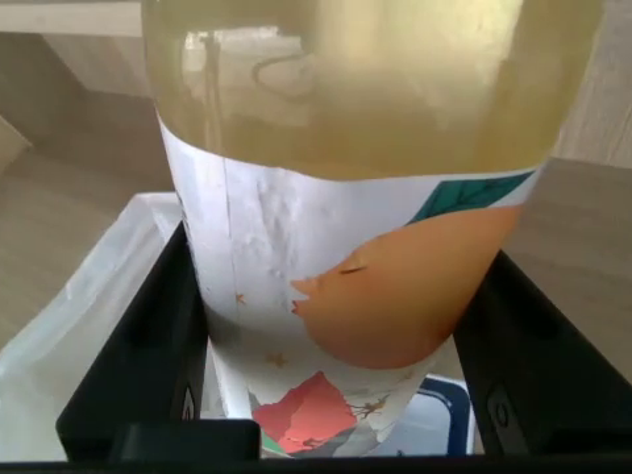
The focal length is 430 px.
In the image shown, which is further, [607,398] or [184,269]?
[184,269]

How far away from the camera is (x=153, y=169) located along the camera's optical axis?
1.883 feet

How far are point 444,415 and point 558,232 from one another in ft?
0.689

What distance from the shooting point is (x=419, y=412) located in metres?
0.276

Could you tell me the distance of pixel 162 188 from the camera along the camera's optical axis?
0.546 meters

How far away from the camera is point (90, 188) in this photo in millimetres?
584

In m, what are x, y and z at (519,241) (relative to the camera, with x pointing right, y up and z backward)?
(0.181, -0.004, -0.396)

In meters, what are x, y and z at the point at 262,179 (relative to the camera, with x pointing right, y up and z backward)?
(-0.008, 0.008, -0.061)

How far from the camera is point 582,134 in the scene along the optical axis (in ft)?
1.259

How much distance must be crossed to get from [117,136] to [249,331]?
653mm

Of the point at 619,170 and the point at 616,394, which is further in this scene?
the point at 619,170

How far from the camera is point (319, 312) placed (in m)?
0.077

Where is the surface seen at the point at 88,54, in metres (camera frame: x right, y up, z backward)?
(-0.347, 0.280, -0.628)

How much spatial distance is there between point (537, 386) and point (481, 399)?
0.072 ft

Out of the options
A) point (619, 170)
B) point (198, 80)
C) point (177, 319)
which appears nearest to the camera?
point (198, 80)

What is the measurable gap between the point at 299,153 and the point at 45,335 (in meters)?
0.412

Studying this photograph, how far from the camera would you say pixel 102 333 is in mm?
408

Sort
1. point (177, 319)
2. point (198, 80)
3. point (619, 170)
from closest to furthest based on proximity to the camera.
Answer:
point (198, 80), point (177, 319), point (619, 170)

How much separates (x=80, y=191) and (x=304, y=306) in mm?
613

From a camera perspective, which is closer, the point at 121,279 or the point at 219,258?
the point at 219,258

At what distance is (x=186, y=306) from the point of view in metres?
0.088

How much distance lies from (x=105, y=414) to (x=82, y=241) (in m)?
0.532

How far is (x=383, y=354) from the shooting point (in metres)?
0.087
